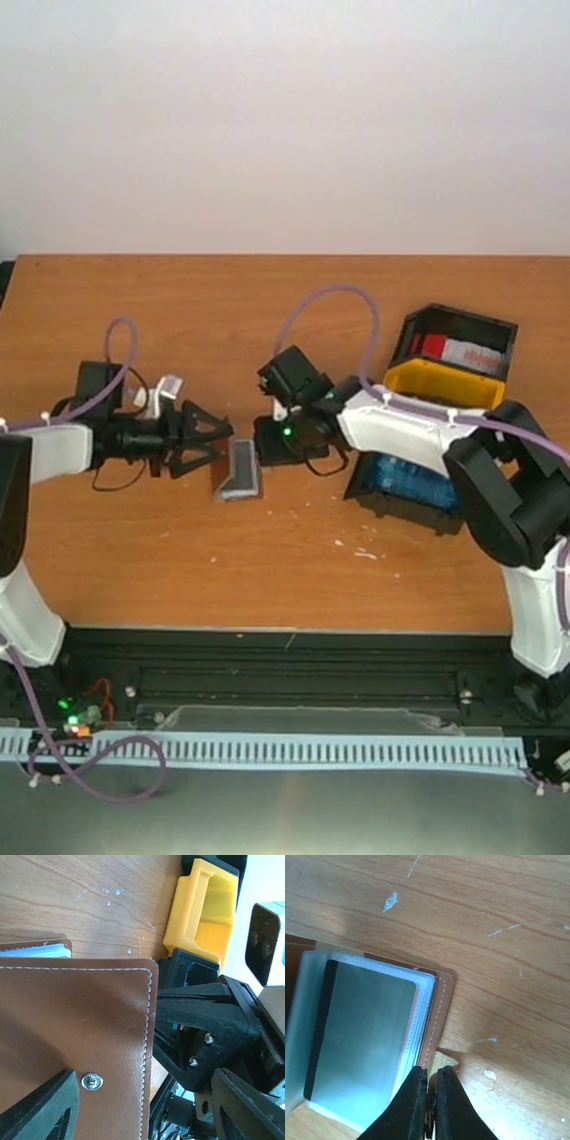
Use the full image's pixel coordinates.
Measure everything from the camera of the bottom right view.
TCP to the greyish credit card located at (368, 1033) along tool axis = 1.5 in
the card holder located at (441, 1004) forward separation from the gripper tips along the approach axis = 1.5 in
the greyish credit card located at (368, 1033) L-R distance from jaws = Left 1.5 in
